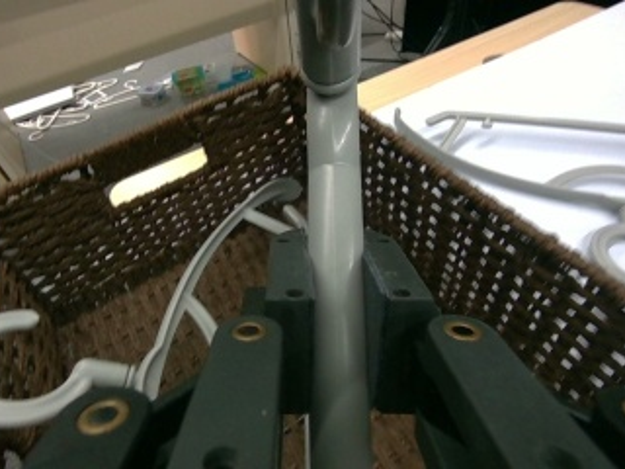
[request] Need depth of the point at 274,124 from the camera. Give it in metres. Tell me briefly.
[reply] The camera is separated from the point at 274,124 by 0.353 metres.
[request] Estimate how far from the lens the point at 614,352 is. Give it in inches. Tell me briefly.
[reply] The camera sees the point at 614,352 at a depth of 7.7 inches.
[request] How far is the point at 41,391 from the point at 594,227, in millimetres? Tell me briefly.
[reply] Measured point to point, the point at 41,391 and the point at 594,227 are 418 millimetres apart.
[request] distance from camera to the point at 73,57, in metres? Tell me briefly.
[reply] From the lens, the point at 73,57 is about 1.380 metres away.
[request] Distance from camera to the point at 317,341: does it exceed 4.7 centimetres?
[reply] yes
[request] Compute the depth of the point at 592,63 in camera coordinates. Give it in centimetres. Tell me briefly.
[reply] The point at 592,63 is at a depth of 53.8 centimetres.
